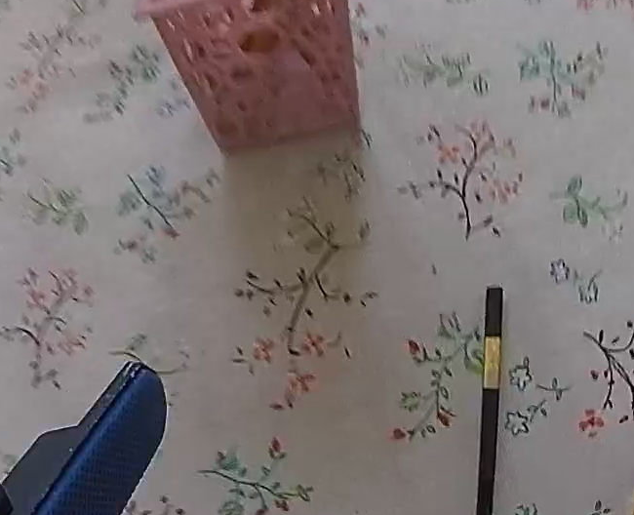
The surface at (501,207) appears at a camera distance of 10 in.
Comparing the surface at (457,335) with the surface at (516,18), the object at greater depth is the surface at (516,18).
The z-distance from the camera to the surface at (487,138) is 10 in.
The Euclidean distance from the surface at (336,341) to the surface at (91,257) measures 5 in.
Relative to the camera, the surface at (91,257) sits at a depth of 10 in.
